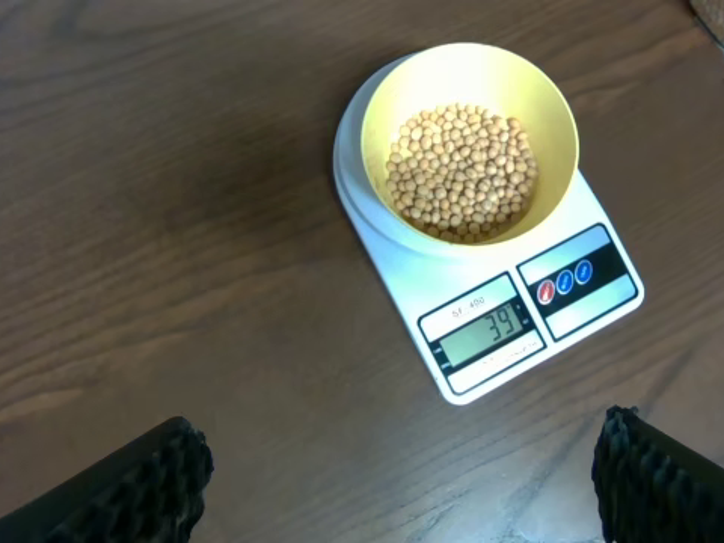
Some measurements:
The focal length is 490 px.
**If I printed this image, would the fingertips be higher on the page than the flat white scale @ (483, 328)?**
no

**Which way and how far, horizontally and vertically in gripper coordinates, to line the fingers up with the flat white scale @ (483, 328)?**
right 5.1 centimeters, down 9.6 centimeters

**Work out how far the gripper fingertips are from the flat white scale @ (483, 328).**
roughly 22.2 centimeters

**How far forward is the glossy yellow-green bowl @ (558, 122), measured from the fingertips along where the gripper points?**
roughly 21.7 centimeters

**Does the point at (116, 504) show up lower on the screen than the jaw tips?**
yes

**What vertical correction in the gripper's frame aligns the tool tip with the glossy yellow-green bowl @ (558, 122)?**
up 2.6 centimeters

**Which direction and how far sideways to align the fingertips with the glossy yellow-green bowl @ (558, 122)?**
right 8.9 centimeters

